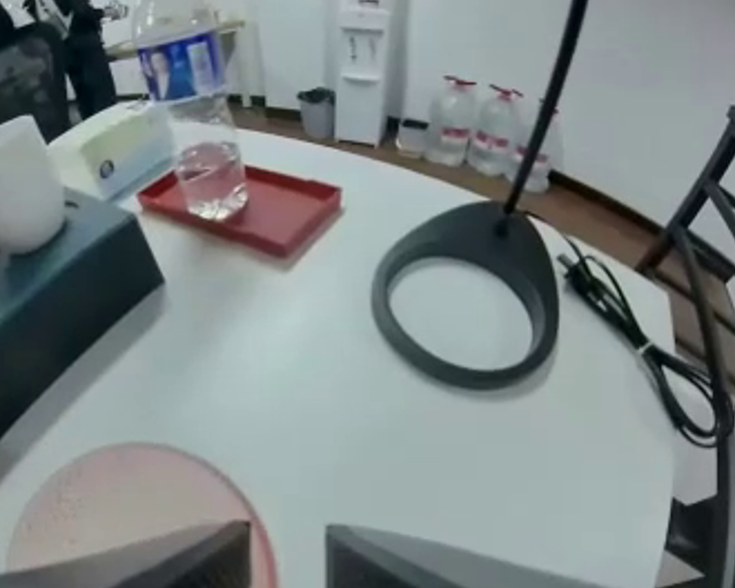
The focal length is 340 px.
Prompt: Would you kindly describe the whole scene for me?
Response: The view looks across a white table in an indoor room, with dark gripper fingers at the bottom edge. On the table are a clear bottle on a red tray, a black ring-shaped stand with a pole, a coiled black cable, a dark box with a white object on it, and a round pink item. Behind it, several large clear jugs stand on the floor against a white wall, near a bin and a tall white appliance.

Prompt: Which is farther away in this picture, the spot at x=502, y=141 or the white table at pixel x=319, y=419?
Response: the spot at x=502, y=141

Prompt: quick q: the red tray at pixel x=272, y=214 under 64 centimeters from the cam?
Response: yes

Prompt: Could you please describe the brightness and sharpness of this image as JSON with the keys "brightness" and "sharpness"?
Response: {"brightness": "bright", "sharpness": "slightly soft"}

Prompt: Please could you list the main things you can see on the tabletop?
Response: Bottle, red tray, black stand, coiled cable, dark box, white cup-like object, tissue-style box, pink disc

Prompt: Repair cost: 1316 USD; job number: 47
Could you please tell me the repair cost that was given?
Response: 1316 USD

